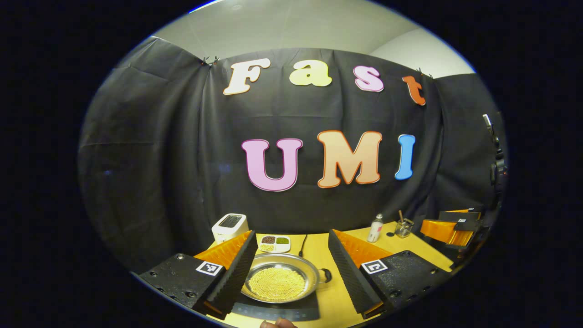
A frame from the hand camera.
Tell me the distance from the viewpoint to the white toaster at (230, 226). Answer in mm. 571
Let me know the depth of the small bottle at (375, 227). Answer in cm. 56.1
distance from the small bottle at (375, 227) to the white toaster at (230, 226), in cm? 68.9
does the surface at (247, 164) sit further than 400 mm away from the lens Yep
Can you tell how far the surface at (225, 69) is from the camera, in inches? 26.1
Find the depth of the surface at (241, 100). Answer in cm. 67.8
